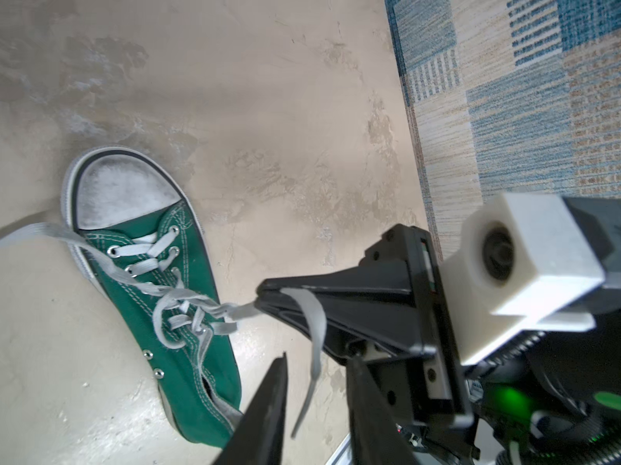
Q: Please report the distance between the lens and the surface at x=176, y=29.
(a) 0.266 m
(b) 0.175 m
A: a
Q: Camera distance of the surface at x=257, y=440?
(a) 0.036 m
(b) 0.062 m
A: b
Q: What's the camera depth reading for the surface at x=15, y=131?
(a) 0.196 m
(b) 0.108 m
(c) 0.060 m
A: a
